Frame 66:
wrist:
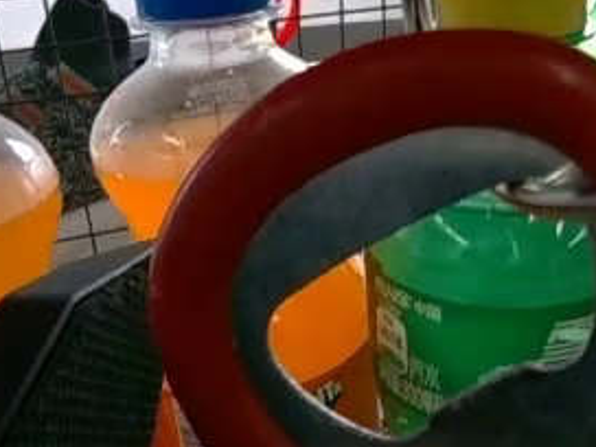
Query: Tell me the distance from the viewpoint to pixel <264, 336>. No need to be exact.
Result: 7 centimeters
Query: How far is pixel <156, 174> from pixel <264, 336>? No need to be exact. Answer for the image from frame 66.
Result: 11 centimeters
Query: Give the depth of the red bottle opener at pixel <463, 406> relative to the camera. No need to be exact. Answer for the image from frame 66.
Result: 8 centimeters
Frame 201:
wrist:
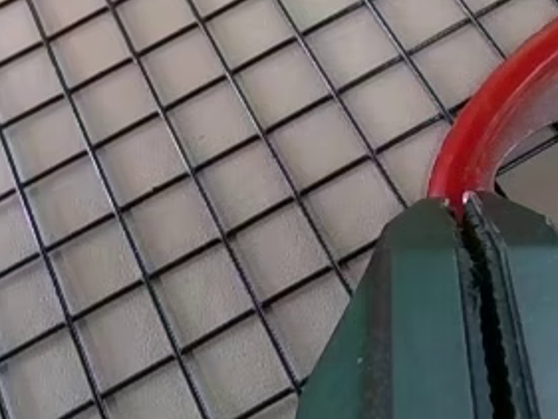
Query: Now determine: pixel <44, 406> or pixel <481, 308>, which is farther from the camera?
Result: pixel <44, 406>
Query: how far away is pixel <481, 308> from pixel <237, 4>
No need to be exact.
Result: 10 centimeters
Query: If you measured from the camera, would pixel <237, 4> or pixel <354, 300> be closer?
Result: pixel <354, 300>
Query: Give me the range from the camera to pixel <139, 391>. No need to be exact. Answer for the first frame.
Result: 8 centimeters
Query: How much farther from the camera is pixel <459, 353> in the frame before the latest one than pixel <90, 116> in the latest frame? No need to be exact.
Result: 3 centimeters
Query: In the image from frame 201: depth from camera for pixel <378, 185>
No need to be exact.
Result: 13 centimeters
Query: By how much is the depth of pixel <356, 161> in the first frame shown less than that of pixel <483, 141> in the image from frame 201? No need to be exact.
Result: 7 centimeters
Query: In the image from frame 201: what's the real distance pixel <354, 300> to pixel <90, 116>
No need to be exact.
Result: 9 centimeters
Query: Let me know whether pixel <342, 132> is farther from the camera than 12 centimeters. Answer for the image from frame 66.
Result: no
